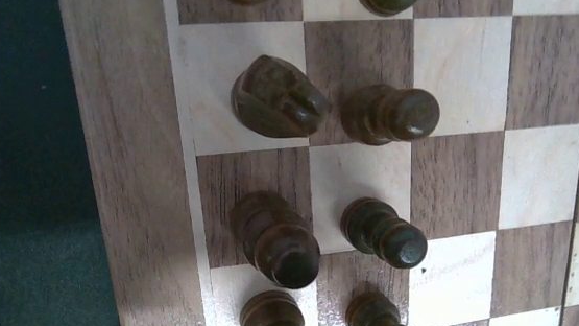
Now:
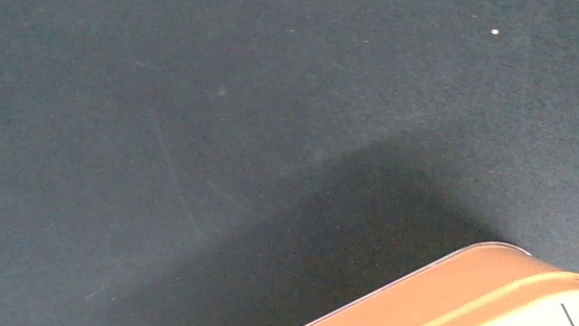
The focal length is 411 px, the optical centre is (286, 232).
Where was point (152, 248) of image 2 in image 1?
out of view
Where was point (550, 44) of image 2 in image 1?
out of view
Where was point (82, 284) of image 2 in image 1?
out of view
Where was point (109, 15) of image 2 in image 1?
out of view
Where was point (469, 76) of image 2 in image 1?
out of view
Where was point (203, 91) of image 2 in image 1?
out of view
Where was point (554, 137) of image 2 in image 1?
out of view
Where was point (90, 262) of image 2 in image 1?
out of view
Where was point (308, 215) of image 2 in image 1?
out of view
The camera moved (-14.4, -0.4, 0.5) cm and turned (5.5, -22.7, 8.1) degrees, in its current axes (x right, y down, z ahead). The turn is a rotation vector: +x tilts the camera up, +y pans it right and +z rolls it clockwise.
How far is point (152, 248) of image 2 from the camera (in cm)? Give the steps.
In image 1: out of view, so can't triangulate
Estimated depth ≈ 16.1 cm
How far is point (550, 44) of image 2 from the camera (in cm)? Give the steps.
In image 1: out of view, so can't triangulate
Estimated depth ≈ 12.8 cm
